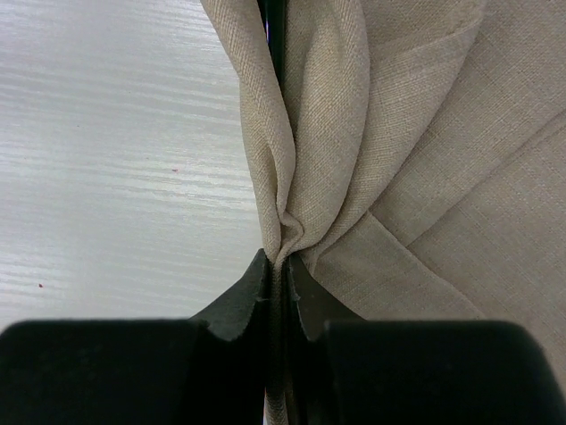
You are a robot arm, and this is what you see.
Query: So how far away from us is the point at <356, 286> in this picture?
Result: approximately 15.6 cm
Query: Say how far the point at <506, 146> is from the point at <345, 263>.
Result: approximately 8.0 cm
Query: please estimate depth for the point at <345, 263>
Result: approximately 15.3 cm
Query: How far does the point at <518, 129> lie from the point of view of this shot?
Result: approximately 13.5 cm
